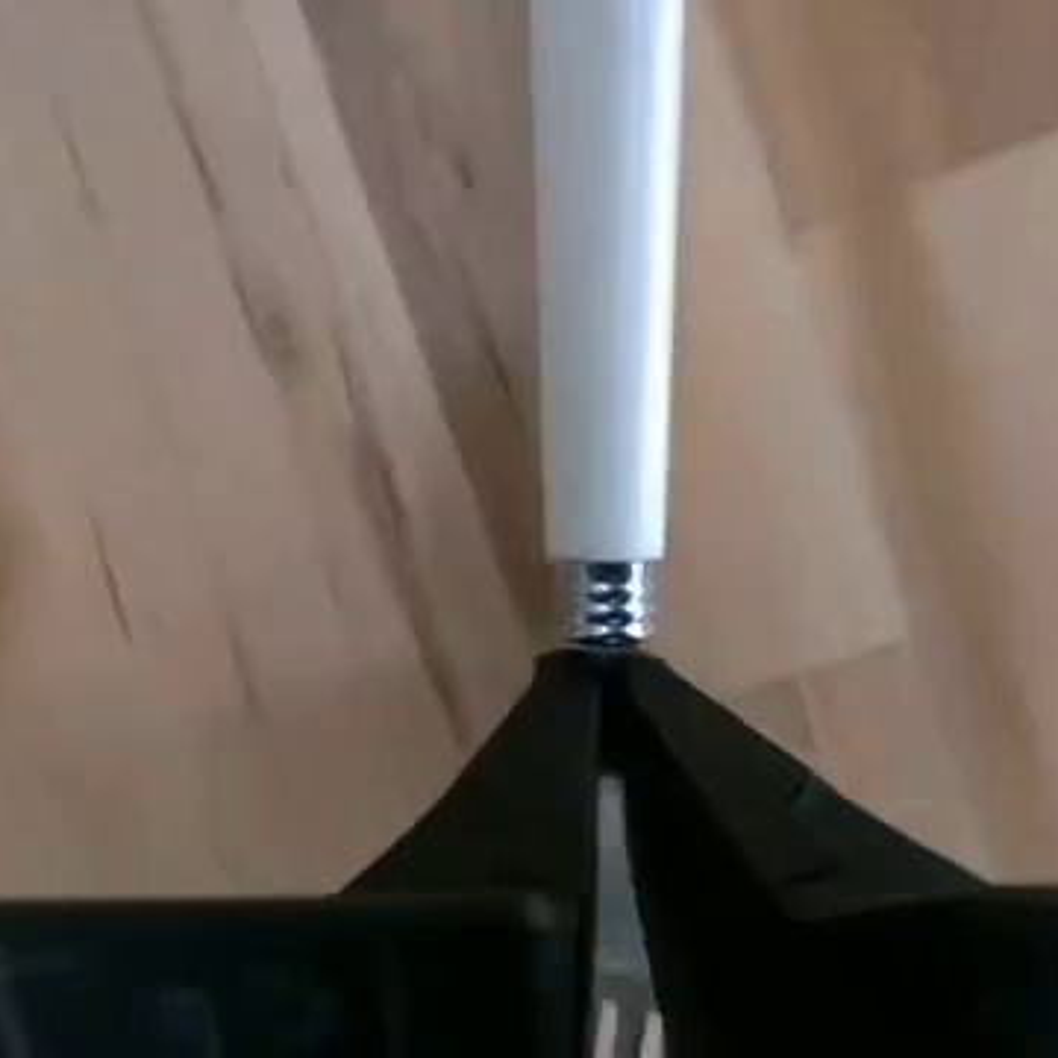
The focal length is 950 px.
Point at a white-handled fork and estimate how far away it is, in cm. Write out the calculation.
Pixel: (603, 268)
Edges: (539, 323), (671, 323)
Size in pixels = 671 - 539 = 132 px
True size ~ 1.4 cm
Depth = focal length * true size / size in pixels = 950 * 1.4 / 132 = 10.1 cm
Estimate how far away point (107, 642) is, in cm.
11.8
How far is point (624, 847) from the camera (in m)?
0.09
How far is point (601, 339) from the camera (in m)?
0.10
